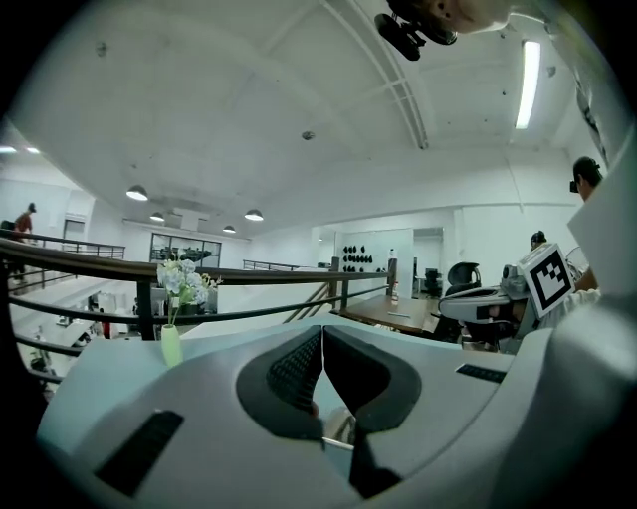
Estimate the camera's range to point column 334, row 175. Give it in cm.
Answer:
I'd say 352.1cm.
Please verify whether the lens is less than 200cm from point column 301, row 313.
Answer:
No.
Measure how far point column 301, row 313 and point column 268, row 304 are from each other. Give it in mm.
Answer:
Roughly 755mm in a straight line.
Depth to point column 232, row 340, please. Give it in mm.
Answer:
Approximately 481mm.
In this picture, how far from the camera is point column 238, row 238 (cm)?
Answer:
Around 544.4cm.
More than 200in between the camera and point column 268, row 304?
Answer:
No.
